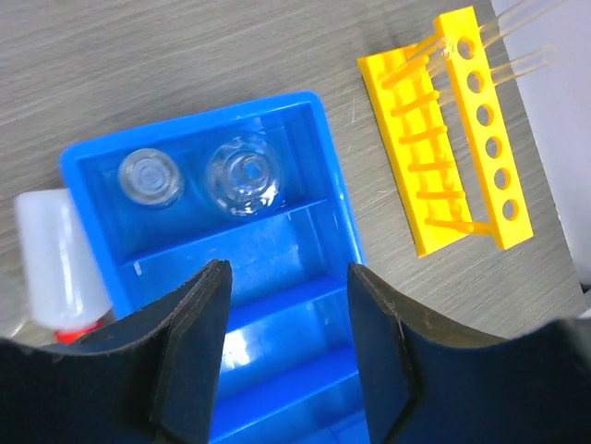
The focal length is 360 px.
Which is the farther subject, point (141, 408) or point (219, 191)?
point (219, 191)

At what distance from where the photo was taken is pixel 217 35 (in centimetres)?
35.2

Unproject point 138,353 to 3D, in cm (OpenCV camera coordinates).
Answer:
(-2.6, 2.2, 6.0)

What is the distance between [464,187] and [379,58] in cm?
18.7

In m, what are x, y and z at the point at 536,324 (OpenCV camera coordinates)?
(0.329, 0.137, 0.490)

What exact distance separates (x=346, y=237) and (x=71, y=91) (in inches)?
10.76

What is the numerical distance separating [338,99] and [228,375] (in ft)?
1.014

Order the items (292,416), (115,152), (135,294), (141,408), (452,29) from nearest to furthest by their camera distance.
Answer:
(141,408) → (115,152) → (135,294) → (452,29) → (292,416)

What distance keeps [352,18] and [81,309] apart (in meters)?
0.388

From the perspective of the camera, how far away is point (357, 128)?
0.400 meters

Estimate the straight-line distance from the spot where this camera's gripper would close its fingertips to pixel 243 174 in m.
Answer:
0.158

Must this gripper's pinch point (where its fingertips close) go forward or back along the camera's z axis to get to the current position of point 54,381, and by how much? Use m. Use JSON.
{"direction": "back", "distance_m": 0.105}

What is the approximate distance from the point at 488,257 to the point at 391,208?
157 mm

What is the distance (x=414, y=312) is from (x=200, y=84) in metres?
0.326

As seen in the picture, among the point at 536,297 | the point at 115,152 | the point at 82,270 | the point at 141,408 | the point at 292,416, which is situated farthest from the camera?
the point at 536,297

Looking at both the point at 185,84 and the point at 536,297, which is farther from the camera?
the point at 536,297

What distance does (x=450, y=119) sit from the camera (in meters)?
0.436

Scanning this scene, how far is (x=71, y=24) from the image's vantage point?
0.315m

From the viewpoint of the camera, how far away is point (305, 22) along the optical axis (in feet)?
1.241

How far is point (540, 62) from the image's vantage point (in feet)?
1.513

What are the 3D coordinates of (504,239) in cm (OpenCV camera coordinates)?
(20.2, 1.5, 34.9)

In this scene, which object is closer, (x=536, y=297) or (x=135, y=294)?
(x=135, y=294)

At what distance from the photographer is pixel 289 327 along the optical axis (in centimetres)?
37.9

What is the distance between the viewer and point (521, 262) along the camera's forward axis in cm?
47.8

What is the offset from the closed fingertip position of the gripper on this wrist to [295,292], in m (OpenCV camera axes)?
(0.002, 0.049, 0.208)

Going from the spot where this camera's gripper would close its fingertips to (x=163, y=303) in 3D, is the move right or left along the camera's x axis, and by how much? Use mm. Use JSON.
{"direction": "left", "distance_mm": 32}

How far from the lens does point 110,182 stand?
0.320m
